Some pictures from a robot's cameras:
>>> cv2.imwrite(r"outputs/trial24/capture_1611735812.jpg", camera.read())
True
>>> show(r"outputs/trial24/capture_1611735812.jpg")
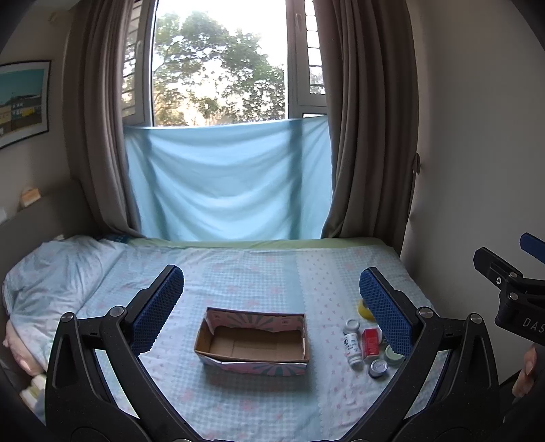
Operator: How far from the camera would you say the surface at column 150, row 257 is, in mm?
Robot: 945 mm.
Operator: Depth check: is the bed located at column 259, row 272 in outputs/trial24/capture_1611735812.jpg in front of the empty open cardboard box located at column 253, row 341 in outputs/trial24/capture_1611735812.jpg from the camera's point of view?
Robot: no
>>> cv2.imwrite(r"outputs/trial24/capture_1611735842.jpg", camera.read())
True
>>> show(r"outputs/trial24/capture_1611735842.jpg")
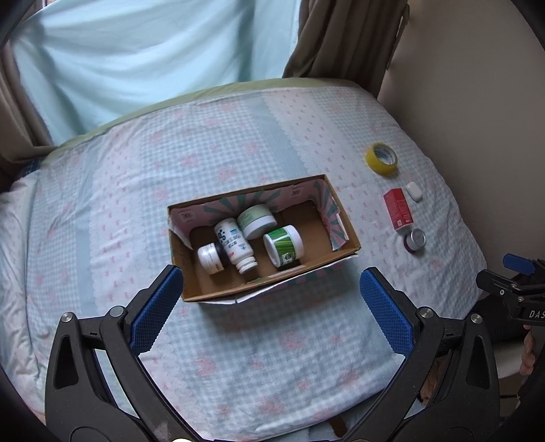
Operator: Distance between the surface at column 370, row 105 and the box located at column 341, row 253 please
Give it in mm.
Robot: ~659 mm
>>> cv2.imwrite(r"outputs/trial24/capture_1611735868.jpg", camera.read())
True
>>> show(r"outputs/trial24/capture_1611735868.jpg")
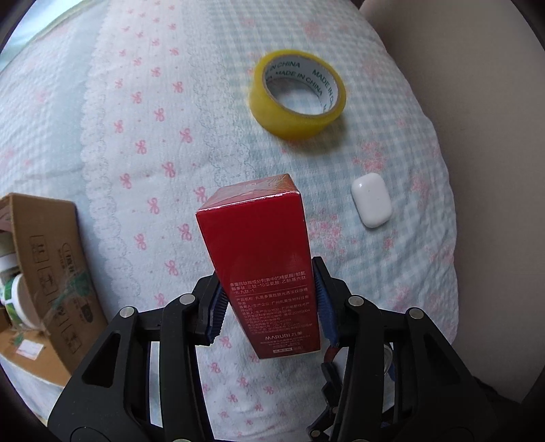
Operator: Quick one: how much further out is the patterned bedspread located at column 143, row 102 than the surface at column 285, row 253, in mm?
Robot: The patterned bedspread located at column 143, row 102 sits 84 mm further back.
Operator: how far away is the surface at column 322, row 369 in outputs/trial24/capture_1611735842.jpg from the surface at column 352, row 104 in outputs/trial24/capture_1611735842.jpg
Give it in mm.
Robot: It's about 817 mm.
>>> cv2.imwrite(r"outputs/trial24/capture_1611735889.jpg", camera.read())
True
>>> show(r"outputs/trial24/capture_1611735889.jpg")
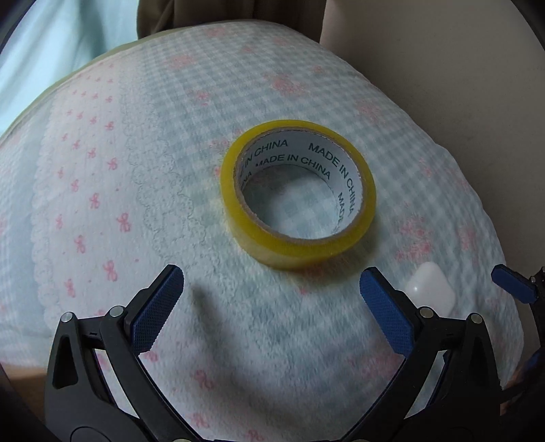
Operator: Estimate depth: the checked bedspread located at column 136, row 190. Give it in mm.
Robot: 135 mm from the camera.
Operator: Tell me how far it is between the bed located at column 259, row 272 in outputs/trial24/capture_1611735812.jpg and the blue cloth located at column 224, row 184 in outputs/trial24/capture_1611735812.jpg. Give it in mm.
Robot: roughly 565 mm
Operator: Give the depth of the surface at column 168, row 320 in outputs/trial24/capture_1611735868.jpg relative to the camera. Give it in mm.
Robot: It's 63 mm away.
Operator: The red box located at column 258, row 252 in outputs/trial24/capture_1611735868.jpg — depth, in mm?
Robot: 83 mm or so.
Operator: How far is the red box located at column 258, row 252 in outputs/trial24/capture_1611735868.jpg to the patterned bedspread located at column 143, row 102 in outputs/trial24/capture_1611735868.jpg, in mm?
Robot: That's roughly 201 mm.
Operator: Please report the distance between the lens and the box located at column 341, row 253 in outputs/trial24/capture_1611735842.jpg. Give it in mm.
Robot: 351 mm.
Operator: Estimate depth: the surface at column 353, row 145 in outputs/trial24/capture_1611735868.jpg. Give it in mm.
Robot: Roughly 220 mm from the viewpoint.
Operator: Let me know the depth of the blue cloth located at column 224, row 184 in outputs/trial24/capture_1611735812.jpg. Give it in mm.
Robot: Roughly 1191 mm from the viewpoint.
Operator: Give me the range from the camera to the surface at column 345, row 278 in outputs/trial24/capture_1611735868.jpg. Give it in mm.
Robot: Close to 210 mm.
